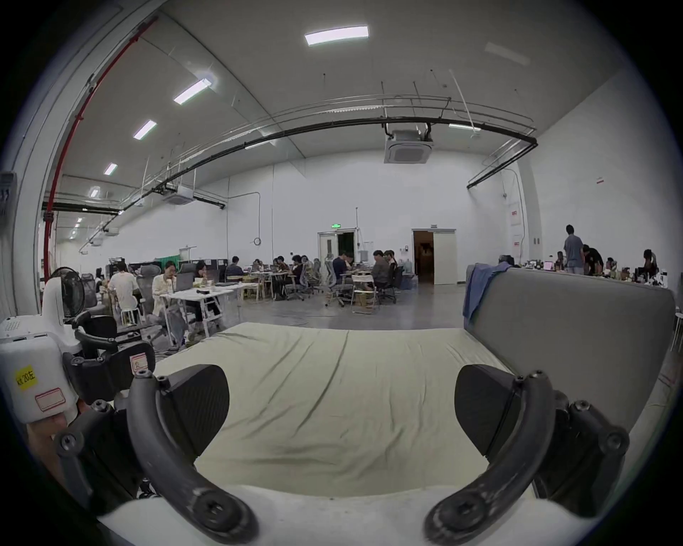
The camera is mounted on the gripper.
nearest pick (point (511,209), point (460,433))	point (460,433)
camera-to-point (291,270) distance	535 cm
point (316,451) observed depth	46 cm
point (270,316) camera depth	387 cm
point (372,422) camera distance	59 cm
camera depth of point (494,287)	95 cm
direct distance point (494,287)–point (460,433)	83 cm
